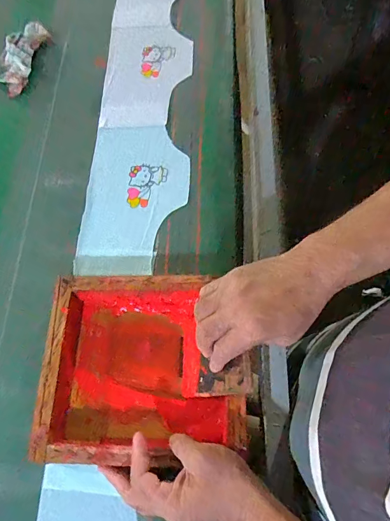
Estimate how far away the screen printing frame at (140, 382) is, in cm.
47.5
